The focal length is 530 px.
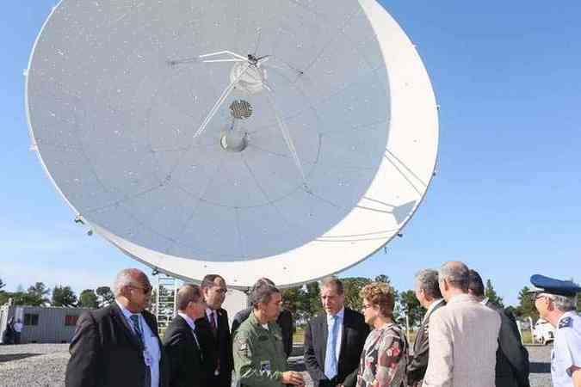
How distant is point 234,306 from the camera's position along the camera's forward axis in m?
14.7

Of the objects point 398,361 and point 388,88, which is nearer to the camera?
point 398,361

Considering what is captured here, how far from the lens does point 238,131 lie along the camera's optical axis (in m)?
13.1

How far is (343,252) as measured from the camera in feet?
37.4

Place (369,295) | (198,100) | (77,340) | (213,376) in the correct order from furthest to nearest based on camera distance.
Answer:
(198,100) > (213,376) > (369,295) > (77,340)

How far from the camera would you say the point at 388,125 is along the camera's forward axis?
12914 mm

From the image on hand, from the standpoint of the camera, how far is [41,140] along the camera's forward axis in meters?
10.6

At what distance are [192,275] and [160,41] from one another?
566 centimetres

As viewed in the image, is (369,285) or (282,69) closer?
(369,285)

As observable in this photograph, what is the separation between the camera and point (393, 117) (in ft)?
42.3

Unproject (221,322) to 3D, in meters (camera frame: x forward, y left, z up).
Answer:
(7.01, 0.90, -1.69)

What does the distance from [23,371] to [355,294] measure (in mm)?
35426

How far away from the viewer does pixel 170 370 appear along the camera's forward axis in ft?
18.9

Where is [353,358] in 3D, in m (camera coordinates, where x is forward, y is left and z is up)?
(6.69, -0.79, -2.06)

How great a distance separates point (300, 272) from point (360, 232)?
168cm

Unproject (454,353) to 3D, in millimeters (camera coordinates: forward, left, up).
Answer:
(4070, -1245, -1215)

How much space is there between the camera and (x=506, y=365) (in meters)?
5.33

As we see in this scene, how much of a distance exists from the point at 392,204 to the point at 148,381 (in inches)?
328

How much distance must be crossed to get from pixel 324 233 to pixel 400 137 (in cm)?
300

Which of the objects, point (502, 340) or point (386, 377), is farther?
point (502, 340)

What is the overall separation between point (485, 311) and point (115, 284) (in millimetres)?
3137

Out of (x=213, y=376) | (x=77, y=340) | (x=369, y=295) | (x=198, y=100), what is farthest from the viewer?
(x=198, y=100)

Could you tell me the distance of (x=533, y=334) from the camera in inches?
1503
